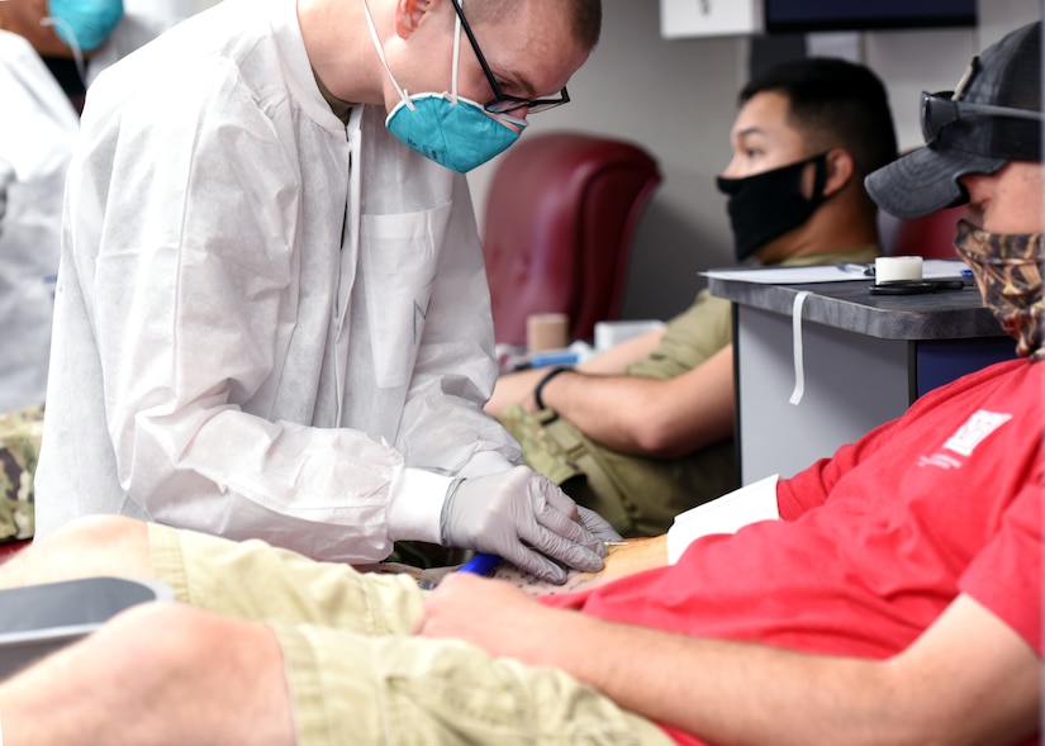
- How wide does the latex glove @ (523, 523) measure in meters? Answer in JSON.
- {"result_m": 0.09}
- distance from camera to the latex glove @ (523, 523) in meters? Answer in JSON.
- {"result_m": 1.80}
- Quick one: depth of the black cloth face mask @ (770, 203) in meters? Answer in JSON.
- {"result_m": 2.52}
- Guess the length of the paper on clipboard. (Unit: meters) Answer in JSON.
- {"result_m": 0.30}
